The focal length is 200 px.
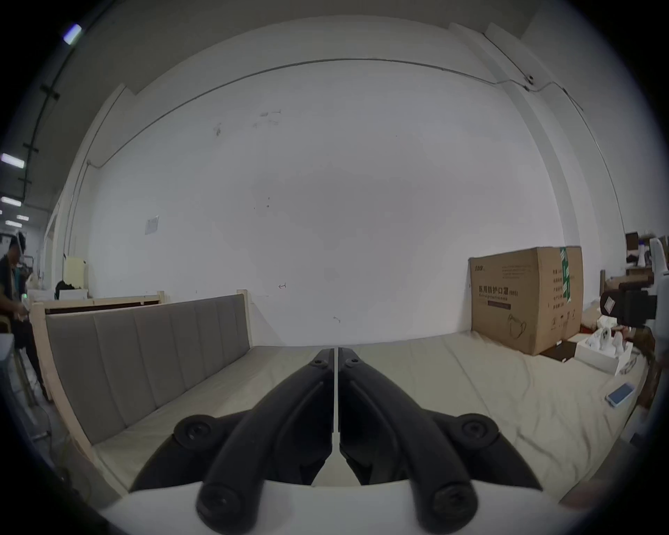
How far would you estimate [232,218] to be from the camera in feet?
4.204

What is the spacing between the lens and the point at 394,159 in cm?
121.7

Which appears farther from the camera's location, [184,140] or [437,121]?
[184,140]

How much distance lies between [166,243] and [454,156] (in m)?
2.479

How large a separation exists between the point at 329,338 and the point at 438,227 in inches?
39.53

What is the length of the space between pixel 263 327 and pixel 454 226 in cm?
145.0

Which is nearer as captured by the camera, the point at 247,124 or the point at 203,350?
the point at 203,350

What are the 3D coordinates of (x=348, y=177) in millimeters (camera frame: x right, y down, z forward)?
(93, -605, 1234)

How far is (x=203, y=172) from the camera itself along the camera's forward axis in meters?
1.328

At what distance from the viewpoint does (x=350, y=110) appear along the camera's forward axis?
4.135 feet

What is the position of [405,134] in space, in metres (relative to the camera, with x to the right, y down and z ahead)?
(0.535, -1.016, 1.218)

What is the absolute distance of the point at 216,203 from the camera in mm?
1300

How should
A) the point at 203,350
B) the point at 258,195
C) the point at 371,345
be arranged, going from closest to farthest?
the point at 203,350
the point at 371,345
the point at 258,195

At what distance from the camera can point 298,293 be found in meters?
1.222

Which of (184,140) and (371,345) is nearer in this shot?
(371,345)

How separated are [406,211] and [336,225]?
467mm

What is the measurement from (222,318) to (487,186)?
6.548 feet

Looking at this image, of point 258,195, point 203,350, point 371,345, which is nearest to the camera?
point 203,350

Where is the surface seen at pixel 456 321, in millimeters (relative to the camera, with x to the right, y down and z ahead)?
(820, 358, 1138)

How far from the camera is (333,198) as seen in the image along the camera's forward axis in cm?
123.4

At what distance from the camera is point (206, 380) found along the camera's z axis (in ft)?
2.169

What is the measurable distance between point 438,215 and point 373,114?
37.60 inches

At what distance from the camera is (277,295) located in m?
1.231
